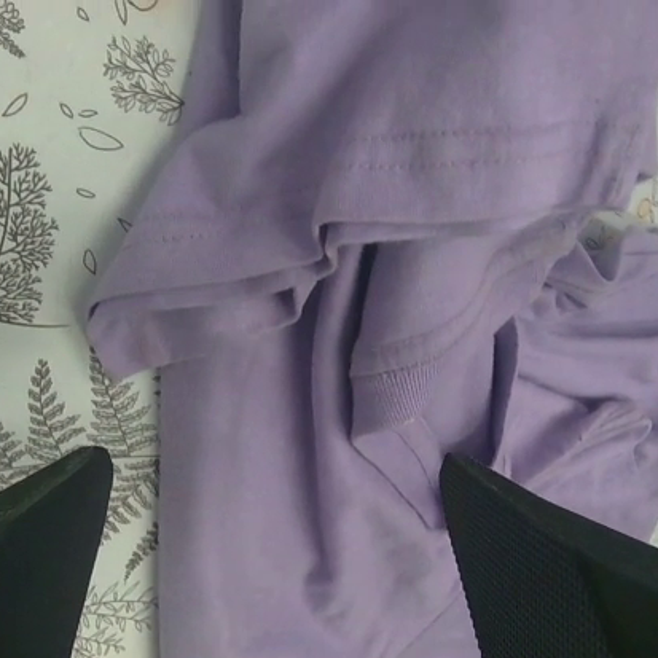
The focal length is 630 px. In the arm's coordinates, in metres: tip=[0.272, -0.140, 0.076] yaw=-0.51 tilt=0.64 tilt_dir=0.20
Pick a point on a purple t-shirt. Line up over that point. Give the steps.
Purple t-shirt: pixel (354, 274)
Spot straight below the gripper: (178, 370)
Offset right in the image ≈ 0.046 m
Offset up in the image ≈ 0.030 m
Image right, in the arm's axes = (cos(yaw), sin(yaw)) = (cos(-0.51), sin(-0.51)) = (0.873, -0.488)
Image up, in the arm's axes = (-sin(yaw), cos(yaw)) = (0.488, 0.873)
Move = offset right × image right + offset up × image up = 0.046 × (0.873, -0.488) + 0.030 × (0.488, 0.873) = (0.055, 0.004) m
Goal = tip + move = (0.272, -0.140) + (0.055, 0.004) = (0.327, -0.136) m
Length of the move = √(0.055² + 0.004²) = 0.055 m
Lined up before moving (within 0.02 m)? 0.055 ≥ 0.02, so no
